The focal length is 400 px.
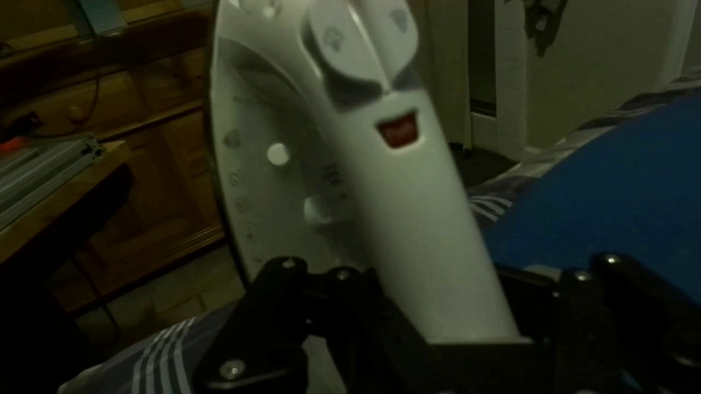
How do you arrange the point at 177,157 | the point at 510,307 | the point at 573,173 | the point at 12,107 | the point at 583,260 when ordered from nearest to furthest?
the point at 510,307 → the point at 583,260 → the point at 573,173 → the point at 12,107 → the point at 177,157

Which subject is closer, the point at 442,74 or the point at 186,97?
the point at 186,97

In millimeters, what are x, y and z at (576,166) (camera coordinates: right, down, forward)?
(184, -28, 329)

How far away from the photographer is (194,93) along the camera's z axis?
1367 mm

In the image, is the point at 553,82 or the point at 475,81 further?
the point at 475,81

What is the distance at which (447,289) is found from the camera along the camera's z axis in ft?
0.352

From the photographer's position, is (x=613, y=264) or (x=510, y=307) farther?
(x=613, y=264)

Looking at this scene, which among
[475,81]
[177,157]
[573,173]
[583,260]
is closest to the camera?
[583,260]

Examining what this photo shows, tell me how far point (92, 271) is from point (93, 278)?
0.026m

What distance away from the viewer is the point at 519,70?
1.634 m

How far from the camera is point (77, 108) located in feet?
3.988

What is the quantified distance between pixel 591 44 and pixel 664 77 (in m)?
0.249

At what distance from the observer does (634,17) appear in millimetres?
1209

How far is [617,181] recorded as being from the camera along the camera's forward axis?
0.986 ft

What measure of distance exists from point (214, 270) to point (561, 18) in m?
1.524

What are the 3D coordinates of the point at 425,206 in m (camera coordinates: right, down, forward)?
(0.021, 0.002, 0.114)

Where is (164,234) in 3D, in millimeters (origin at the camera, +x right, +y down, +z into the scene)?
(-694, 127, 1485)

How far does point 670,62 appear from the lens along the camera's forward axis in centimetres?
118.4

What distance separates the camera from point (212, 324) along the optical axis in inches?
12.23

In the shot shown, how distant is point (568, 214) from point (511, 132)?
5.426 ft

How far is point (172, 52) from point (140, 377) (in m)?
1.255

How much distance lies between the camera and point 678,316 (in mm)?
100

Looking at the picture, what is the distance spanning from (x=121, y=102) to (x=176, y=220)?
44.9 centimetres
